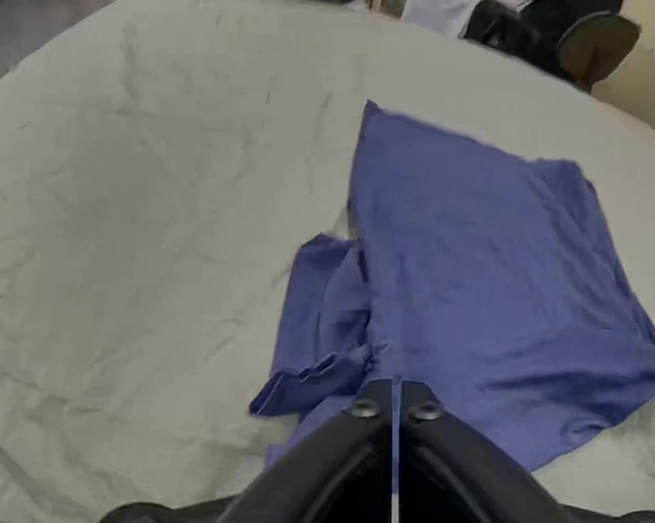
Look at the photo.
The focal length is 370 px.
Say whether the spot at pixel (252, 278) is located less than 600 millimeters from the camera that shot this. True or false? true
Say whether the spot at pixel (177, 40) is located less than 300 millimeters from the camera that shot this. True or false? false
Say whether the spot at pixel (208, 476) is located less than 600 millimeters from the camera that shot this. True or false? true
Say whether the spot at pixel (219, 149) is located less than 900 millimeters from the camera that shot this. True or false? true
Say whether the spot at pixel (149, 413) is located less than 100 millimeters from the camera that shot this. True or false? false
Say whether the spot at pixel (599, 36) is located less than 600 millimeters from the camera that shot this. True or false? false
